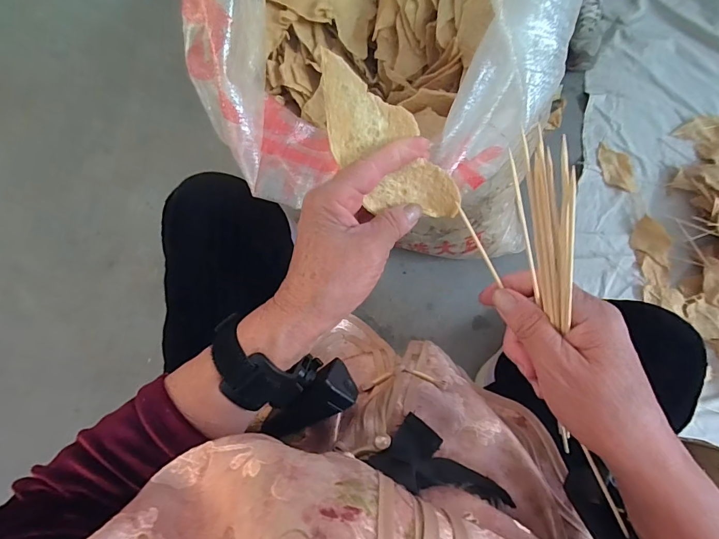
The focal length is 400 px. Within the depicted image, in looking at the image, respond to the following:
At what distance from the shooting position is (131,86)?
39.92 inches

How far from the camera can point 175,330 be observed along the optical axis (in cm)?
39.2

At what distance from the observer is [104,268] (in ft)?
2.878

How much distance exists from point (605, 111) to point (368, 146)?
88.6 cm

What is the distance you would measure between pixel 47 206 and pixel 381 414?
95.4 cm

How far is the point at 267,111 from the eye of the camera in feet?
1.240

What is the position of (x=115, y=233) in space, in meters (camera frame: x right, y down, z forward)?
(-0.548, -0.079, 0.896)

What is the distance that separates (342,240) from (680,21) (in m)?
1.191

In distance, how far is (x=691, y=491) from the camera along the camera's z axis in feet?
0.683

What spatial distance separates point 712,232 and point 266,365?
0.936 meters

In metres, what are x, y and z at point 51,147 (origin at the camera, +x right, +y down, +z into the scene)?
(-0.704, -0.278, 0.911)

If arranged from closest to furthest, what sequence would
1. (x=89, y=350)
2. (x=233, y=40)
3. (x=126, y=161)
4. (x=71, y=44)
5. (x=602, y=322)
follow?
(x=602, y=322), (x=233, y=40), (x=89, y=350), (x=126, y=161), (x=71, y=44)

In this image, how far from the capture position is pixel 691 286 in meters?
0.799

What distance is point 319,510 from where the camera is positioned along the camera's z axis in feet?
0.512

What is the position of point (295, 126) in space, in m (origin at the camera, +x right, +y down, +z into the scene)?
(-0.062, -0.139, 0.390)

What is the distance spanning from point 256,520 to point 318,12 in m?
0.442

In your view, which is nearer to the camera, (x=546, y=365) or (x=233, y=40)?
(x=546, y=365)

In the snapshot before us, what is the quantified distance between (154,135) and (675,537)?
3.489 feet

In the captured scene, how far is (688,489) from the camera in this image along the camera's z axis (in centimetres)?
20.8

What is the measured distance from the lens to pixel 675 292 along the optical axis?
80.3cm

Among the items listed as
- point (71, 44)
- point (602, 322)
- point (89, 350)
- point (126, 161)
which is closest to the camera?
point (602, 322)

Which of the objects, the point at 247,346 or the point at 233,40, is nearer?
the point at 247,346

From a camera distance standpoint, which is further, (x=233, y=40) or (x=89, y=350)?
(x=89, y=350)
